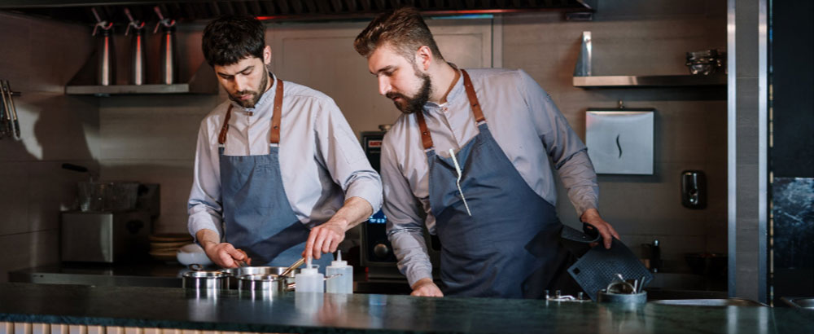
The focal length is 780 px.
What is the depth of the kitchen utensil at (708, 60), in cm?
347.7
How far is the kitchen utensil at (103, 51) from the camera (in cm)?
400.0
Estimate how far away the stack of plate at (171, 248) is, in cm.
385.4
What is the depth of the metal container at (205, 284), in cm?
178.4
